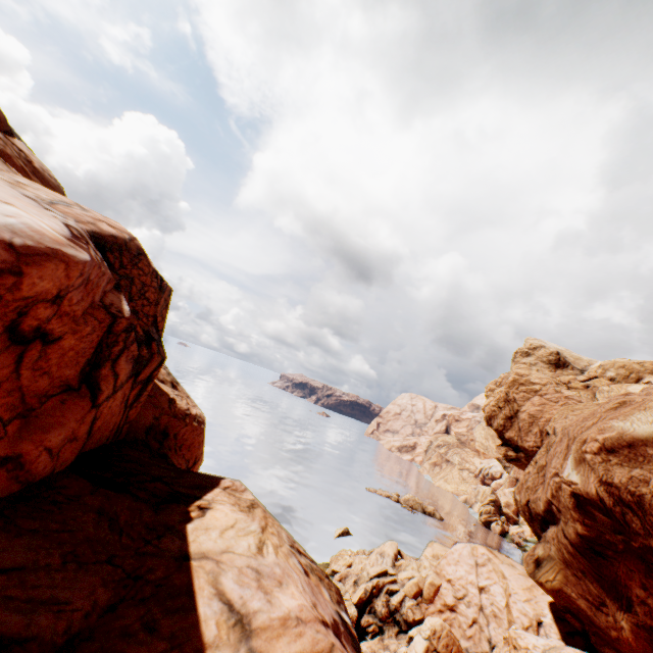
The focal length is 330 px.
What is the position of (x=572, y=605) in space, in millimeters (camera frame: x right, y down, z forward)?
(14858, 16827, 19688)

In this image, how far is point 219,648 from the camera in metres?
6.33

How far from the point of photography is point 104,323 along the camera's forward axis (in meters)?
9.66

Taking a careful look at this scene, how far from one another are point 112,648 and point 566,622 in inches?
1218

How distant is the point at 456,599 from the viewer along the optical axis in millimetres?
28500

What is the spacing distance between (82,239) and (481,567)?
36776 millimetres

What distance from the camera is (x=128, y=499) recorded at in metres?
9.02

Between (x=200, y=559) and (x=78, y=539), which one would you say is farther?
(x=200, y=559)

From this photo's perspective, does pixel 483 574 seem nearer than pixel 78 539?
No

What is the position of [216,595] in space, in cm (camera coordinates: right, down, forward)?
(-243, 595, 723)

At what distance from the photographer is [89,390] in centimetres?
955

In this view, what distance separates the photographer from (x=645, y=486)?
15.9 metres

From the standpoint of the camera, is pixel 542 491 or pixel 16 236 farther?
pixel 542 491

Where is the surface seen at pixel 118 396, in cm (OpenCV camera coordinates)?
(-717, 241, 1128)

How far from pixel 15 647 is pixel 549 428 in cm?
3411

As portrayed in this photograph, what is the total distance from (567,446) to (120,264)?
26.5 m

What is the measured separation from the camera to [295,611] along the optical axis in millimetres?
7605

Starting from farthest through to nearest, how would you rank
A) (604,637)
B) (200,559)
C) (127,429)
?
(604,637) > (127,429) > (200,559)

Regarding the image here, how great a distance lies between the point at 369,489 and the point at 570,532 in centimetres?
6016

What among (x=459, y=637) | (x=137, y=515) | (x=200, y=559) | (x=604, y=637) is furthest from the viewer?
(x=459, y=637)

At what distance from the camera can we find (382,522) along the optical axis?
5753 centimetres

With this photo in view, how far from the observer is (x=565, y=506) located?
19203mm

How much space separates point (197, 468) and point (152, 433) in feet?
18.7
